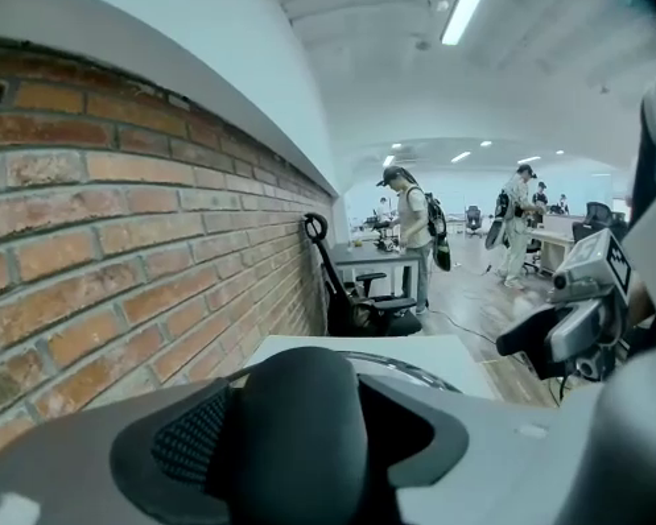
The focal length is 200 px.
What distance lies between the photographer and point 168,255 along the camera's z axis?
0.299m

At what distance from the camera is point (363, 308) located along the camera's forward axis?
1.170 meters

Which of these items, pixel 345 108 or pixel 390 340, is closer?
pixel 390 340

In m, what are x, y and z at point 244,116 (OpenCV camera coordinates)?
(-0.211, -0.405, 0.452)

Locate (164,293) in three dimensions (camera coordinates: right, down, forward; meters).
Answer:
(-0.290, 0.052, 0.280)

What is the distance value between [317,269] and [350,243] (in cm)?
121.7

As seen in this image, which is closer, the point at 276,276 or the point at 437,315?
the point at 276,276

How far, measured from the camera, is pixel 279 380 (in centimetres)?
9.3

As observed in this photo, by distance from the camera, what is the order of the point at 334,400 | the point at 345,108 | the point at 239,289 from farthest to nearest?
the point at 345,108 → the point at 239,289 → the point at 334,400

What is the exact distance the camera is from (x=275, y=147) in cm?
72.8

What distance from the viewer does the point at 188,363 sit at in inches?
11.93

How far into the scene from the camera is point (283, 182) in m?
0.962

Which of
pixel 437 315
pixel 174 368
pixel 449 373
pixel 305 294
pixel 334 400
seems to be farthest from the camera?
pixel 437 315

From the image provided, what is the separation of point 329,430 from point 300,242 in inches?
43.59

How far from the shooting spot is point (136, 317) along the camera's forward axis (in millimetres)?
219

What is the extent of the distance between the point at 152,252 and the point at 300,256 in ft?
2.844

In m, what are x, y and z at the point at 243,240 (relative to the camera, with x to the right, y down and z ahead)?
(-0.254, -0.069, 0.568)

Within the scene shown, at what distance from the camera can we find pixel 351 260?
1701mm

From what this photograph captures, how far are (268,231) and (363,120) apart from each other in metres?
2.528

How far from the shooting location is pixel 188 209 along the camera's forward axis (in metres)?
0.357

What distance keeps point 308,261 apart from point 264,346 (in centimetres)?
77.0

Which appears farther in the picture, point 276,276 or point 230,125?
point 276,276

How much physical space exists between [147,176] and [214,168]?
0.710ft
